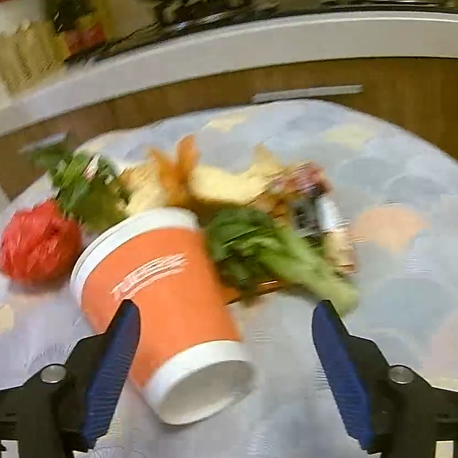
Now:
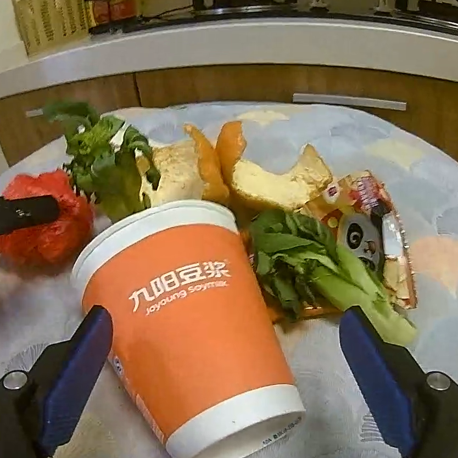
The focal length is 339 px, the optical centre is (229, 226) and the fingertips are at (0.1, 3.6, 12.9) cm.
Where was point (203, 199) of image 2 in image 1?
[166, 207]
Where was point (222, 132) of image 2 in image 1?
[178, 148]
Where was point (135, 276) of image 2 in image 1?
[114, 276]
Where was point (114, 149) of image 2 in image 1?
[88, 179]
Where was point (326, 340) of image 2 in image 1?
[279, 309]
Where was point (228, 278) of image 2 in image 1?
[185, 265]
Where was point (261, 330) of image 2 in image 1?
[214, 303]
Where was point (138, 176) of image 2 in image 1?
[111, 197]
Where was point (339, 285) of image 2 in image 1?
[283, 261]
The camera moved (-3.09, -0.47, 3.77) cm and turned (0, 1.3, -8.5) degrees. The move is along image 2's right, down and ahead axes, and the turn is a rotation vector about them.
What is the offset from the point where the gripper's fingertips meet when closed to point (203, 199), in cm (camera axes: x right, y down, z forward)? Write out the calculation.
Match in image 1: (166, 207)
Lens distortion: small
Corrected for the turn = (166, 207) rotated by (0, -1.3, 8.5) degrees = (162, 197)
Disparity in x = 162 - 203 = -41 px
Pixels from centre = 162 - 229 = -67 px
Depth = (focal length × move right - pixels from centre × move ahead) / disparity = (339 × (-3.09) - (-67) × 3.77) / (-41) = (-1047.51 - (-252.59)) / (-41) = -794.92 / (-41) = 19.4 cm
Right of the camera = (x - centre x) × depth / focal length = (203 - 229) × 19.4 / 339 = -1.5 cm
Down from the camera = (y - centre y) × depth / focal length = (199 - 226) × 19.4 / 339 = -1.5 cm
Offset = (right, down, depth) - fingertips = (-1.5, -1.5, 19.4) - (0.1, 3.6, 12.9) = (-1.6, -5.1, 6.5) cm
Between the fingers? no
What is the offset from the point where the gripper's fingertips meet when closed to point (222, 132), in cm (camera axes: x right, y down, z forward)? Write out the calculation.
Match in image 1: (178, 148)
Lens distortion: small
Corrected for the turn = (178, 148) rotated by (0, -1.3, 8.5) degrees = (182, 140)
Disparity in x = 182 - 222 = -40 px
Pixels from centre = 182 - 229 = -47 px
Depth = (focal length × move right - pixels from centre × move ahead) / disparity = (339 × (-3.09) - (-47) × 3.77) / (-40) = (-1047.51 - (-177.19)) / (-40) = -870.32 / (-40) = 21.8 cm
Right of the camera ≈ -0.5 cm
Down from the camera ≈ -6.2 cm
Offset = (right, down, depth) - fingertips = (-0.5, -6.2, 21.8) - (0.1, 3.6, 12.9) = (-0.6, -9.8, 8.9) cm
Between the fingers? no
